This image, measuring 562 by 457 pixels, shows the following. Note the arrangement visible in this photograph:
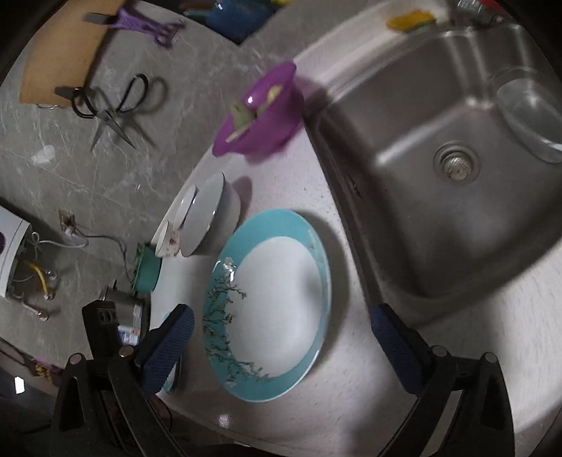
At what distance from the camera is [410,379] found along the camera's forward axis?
0.204ft

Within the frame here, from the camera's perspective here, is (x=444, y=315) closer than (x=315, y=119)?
Yes

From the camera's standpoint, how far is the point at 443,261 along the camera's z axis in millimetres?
283

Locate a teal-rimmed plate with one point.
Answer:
(278, 302)

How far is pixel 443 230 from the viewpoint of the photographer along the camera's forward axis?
29.9 centimetres

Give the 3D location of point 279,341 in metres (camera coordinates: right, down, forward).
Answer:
(-0.003, 0.099, 0.205)

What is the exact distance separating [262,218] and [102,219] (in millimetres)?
772

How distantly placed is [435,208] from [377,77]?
0.277 m

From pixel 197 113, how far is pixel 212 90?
7.0 centimetres

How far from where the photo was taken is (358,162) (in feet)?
1.348

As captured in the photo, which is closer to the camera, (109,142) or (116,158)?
(109,142)

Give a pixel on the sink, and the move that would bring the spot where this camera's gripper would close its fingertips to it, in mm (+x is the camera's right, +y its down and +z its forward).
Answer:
(439, 175), offset (314, -173, 201)

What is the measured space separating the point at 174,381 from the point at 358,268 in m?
0.463

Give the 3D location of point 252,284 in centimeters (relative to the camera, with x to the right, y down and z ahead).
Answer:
(-3.8, 5.0, 26.7)

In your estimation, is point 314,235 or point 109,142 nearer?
point 314,235

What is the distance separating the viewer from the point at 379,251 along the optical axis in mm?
214

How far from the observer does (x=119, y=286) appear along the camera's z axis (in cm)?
83.8

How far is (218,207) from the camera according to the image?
301 mm

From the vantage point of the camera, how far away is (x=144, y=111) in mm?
368
